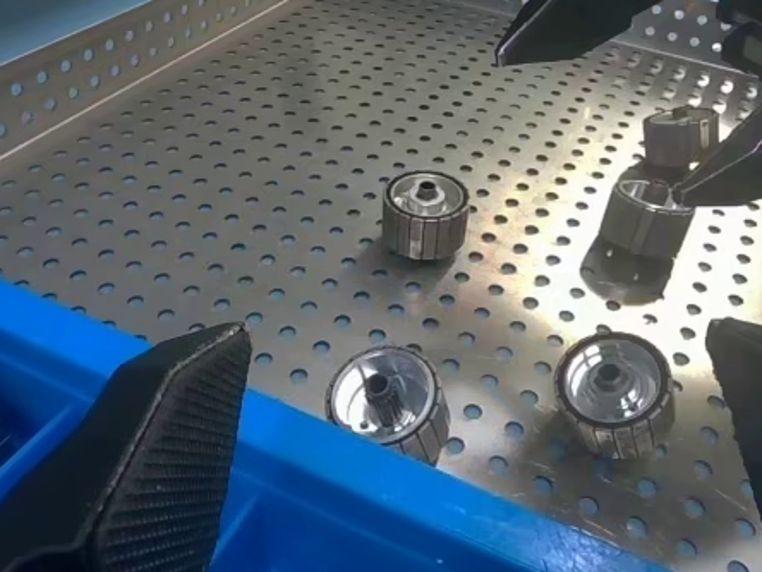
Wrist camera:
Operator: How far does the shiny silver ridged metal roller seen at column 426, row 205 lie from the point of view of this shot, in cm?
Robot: 27.4 centimeters.
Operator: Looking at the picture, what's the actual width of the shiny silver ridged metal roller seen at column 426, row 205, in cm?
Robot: 3.4 centimeters.
